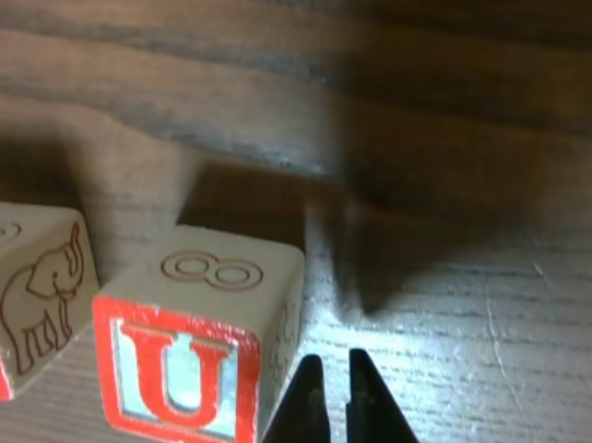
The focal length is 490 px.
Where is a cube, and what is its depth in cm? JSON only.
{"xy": [199, 310], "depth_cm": 8.0}
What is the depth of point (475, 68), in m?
0.08
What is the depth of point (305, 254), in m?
0.10
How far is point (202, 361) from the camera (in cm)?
8.1
